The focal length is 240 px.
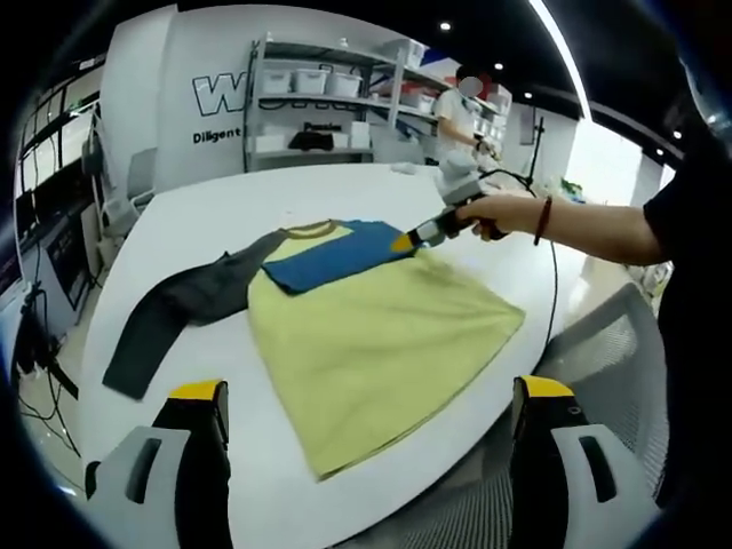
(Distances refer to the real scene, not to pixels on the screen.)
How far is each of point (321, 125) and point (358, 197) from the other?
241.2cm

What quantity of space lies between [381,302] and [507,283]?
0.266 m

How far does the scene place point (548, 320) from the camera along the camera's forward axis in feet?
1.112

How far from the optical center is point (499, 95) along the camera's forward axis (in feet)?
11.300

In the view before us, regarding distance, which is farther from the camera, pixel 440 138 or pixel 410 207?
pixel 440 138

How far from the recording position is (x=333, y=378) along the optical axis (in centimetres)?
23.2

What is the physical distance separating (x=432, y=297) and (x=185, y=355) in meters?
0.349

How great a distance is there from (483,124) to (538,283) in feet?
14.420

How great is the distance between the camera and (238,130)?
6.357 ft

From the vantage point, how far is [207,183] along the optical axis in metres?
0.792

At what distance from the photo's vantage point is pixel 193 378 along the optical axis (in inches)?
7.64

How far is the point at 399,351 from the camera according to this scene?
0.884 ft

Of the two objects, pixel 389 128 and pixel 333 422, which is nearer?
pixel 333 422

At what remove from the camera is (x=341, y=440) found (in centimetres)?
17.7

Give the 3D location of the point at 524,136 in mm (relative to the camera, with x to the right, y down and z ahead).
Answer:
(1462, -1317, 1699)

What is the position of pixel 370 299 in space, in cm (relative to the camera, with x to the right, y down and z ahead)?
(-0.2, 3.4, 33.9)

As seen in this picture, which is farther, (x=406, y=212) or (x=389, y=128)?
(x=389, y=128)
